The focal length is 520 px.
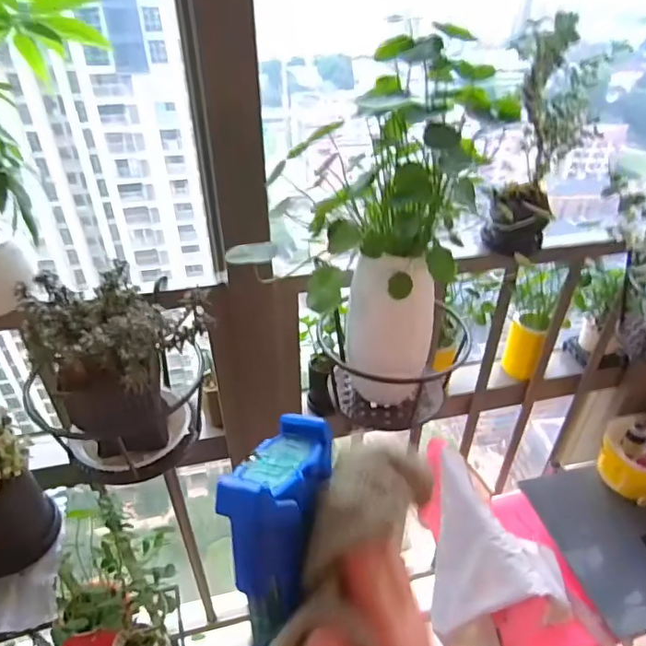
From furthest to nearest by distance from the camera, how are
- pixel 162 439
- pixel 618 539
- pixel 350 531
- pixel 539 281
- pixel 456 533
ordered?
pixel 618 539
pixel 539 281
pixel 456 533
pixel 162 439
pixel 350 531

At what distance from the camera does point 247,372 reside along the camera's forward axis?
0.854m

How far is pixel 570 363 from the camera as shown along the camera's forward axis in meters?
1.221

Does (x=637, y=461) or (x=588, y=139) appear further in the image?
(x=637, y=461)

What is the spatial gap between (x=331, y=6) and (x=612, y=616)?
205.7cm

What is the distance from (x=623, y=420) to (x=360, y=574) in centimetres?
115.0

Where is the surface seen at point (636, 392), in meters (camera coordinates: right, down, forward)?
(0.810, 0.189, 1.315)

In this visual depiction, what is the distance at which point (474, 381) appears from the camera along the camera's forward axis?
1.062 metres

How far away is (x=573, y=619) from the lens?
903mm

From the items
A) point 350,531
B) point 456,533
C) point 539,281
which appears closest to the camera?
point 350,531

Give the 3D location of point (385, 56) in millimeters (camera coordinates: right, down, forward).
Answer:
(63, -254, 555)

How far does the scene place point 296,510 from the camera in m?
0.204

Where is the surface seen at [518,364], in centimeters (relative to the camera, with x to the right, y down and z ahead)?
(42.0, 9.9, 110.4)

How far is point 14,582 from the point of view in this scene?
67.6 cm

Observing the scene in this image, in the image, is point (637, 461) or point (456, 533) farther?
point (637, 461)

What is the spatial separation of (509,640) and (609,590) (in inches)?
45.68

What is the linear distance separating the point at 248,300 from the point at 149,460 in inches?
10.70

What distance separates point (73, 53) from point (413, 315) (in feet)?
1.624

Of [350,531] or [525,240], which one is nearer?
[350,531]

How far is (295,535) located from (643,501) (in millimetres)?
1235

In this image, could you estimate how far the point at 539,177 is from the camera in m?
0.866

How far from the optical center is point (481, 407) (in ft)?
3.577

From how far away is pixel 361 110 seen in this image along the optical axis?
21.44 inches
